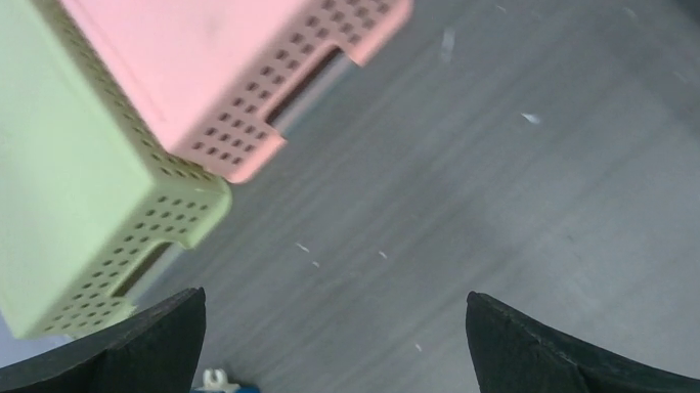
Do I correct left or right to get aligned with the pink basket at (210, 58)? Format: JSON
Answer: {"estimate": "left"}
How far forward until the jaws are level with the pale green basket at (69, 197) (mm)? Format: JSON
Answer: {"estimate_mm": 164}
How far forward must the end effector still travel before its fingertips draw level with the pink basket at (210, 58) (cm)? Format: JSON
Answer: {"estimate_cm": 20.0}
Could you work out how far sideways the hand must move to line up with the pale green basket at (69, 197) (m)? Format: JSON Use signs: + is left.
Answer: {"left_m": 0.207}
